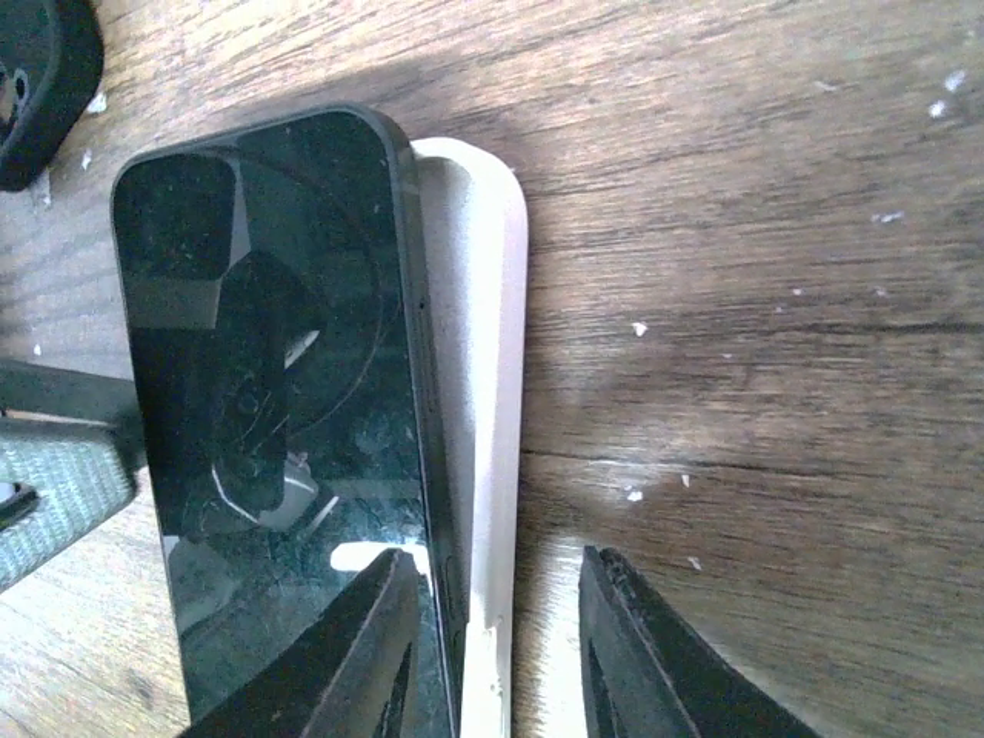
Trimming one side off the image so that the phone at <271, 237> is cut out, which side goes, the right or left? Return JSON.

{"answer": "left"}

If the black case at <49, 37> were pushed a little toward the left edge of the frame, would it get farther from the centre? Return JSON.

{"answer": "yes"}

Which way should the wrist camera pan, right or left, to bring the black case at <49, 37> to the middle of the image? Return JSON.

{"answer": "left"}

